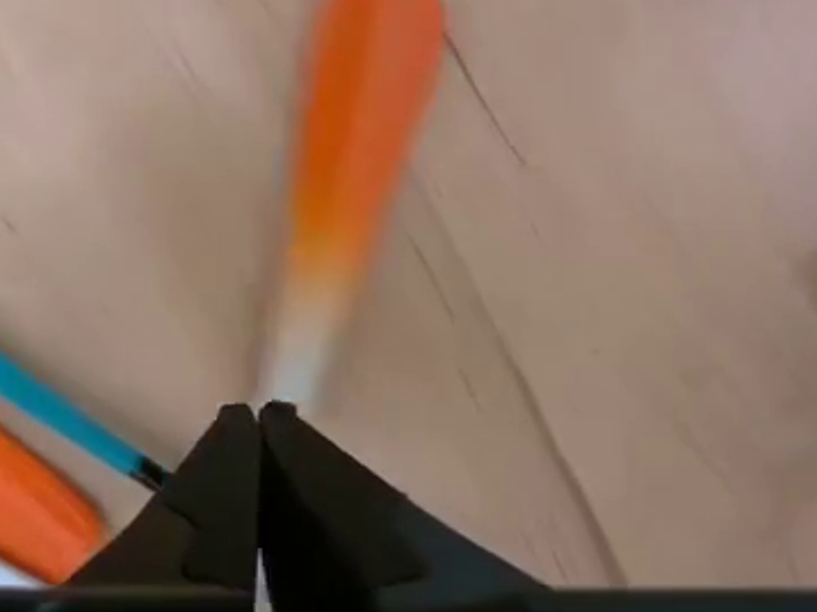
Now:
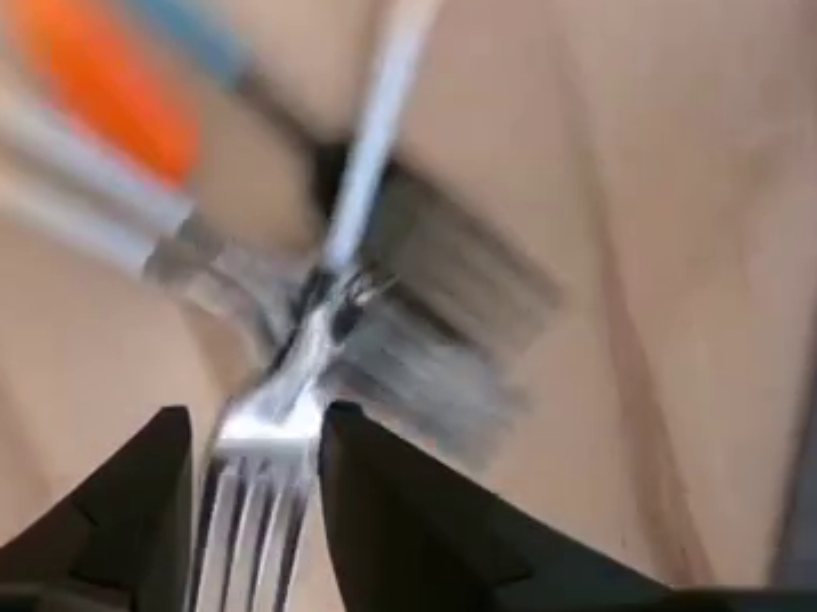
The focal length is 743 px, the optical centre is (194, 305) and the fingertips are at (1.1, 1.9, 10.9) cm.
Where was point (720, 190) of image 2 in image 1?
[752, 513]
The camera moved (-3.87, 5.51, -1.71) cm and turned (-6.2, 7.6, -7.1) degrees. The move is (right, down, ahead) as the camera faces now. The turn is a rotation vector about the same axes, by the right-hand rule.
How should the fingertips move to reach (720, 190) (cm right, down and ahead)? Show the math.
Match in image 1: (752, 513)
Lens distortion: small
Without the rotation = (752, 513) rotated by (6.2, -7.6, 7.1) degrees = (578, 470)
Disparity in y = 470 - 190 = 280 px
Pixels from centre = 470 - 305 = 165 px
Depth = (focal length * move down - pixels from centre * move ahead) / disparity = (743 * 5.51 - 165 * (-1.71)) / 280 = (4093.93 - (-282.15)) / 280 = 4376.08 / 280 = 15.6 cm
Right of the camera ≈ 11.2 cm
Down from the camera ≈ -2.5 cm
Offset = (right, down, depth) - fingertips = (11.2, -2.5, 15.6) - (1.1, 1.9, 10.9) = (10.1, -4.4, 4.7) cm
Between the fingers? no
